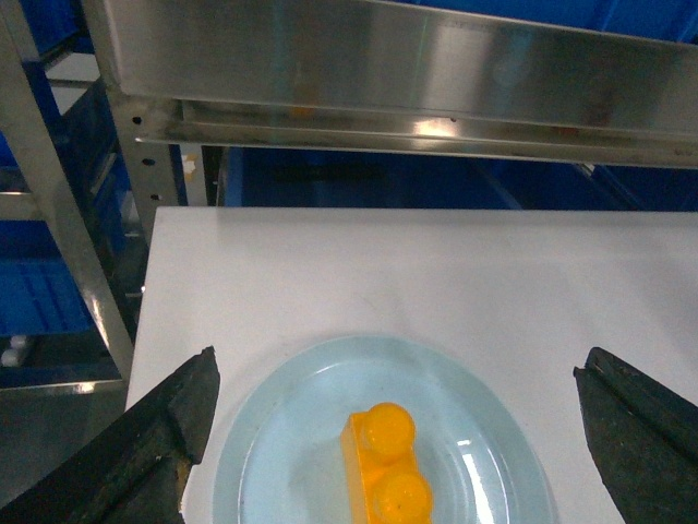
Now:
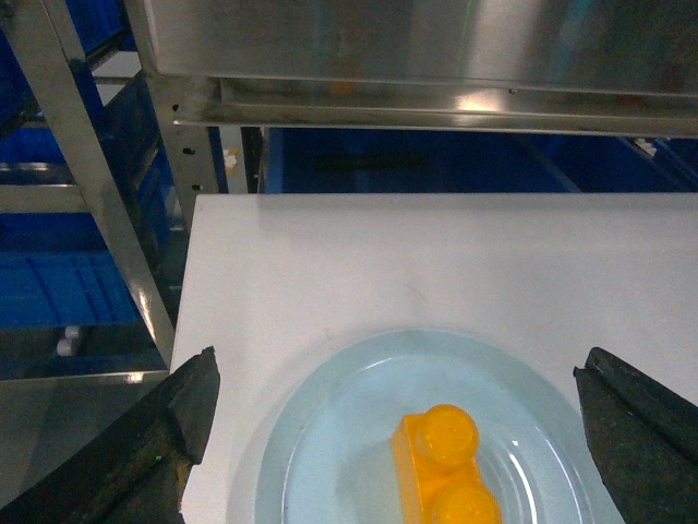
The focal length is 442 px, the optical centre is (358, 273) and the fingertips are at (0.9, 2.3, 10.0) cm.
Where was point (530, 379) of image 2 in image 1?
[466, 380]
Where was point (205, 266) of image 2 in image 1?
[165, 276]
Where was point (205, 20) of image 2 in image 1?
[167, 47]
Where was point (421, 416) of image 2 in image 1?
[365, 413]
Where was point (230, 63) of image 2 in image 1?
[192, 87]
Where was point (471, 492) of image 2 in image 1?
[407, 478]
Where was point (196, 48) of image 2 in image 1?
[159, 72]
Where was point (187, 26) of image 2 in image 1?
[150, 52]
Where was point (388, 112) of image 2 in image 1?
[346, 135]
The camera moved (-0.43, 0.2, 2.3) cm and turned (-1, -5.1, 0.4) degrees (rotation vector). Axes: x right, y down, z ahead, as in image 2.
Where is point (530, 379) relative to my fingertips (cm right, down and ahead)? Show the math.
Match in image 1: (466, 380)
Lens distortion: small
With the camera's turn undone = (466, 380) rotated by (1, 5.1, -0.4) degrees = (509, 374)
Shift in x = 509 - 530 = -21 px
Pixels from centre = 509 - 358 = 151 px
Depth = (focal length · move right - pixels from centre · move ahead) / shift = (442 · (-0.43) - 151 · 2.3) / (-21) = (-190.06 - 347.3) / (-21) = -537.36 / (-21) = 25.6 cm
Right of the camera ≈ 10.1 cm
Down from the camera ≈ 6.2 cm
Offset = (right, down, depth) - fingertips = (10.1, 6.2, 25.6) - (0.9, 2.3, 10.0) = (9.2, 3.9, 15.6) cm
Between the fingers? no
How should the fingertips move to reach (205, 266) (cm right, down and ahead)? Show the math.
Match in image 1: (165, 276)
Lens distortion: small
With the camera's turn undone = (165, 276) rotated by (1, 5.1, -0.4) degrees = (210, 269)
Shift in x = 210 - 205 = 5 px, too small to triangulate
Depth ≈ 31.0 cm
Right of the camera = (x - centre x) · depth / focal length = (205 - 358) · 31.0 / 442 = -10.7 cm
Down from the camera = (y - centre y) · depth / focal length = (266 - 273) · 31.0 / 442 = -0.5 cm
Offset = (right, down, depth) - fingertips = (-10.7, -0.5, 31.0) - (0.9, 2.3, 10.0) = (-11.6, -2.8, 21.0) cm
Between the fingers? no
